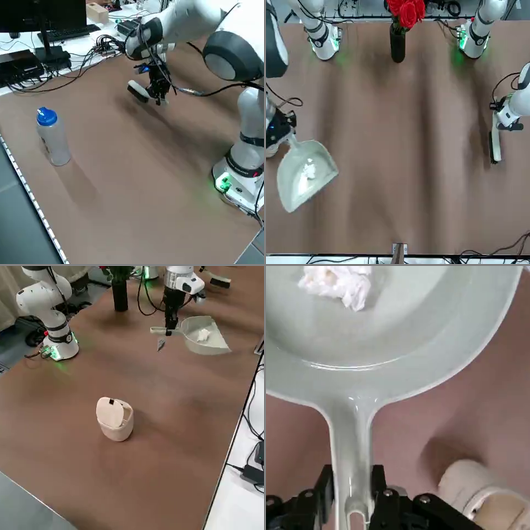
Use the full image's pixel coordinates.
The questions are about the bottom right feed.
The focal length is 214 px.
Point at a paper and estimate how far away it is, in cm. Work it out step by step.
Position in the image: (336, 282)
Edges: (302, 288), (370, 288)
Apparent span = 370 - 302 = 68 px
True span ≈ 5.7 cm
Depth = focal length * true span / apparent span = 214 * 5.7 / 68 = 17.9 cm
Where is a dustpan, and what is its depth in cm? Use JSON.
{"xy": [354, 338], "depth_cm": 18.7}
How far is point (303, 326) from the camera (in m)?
0.185
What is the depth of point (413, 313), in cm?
17.9
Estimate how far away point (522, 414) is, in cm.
48.2
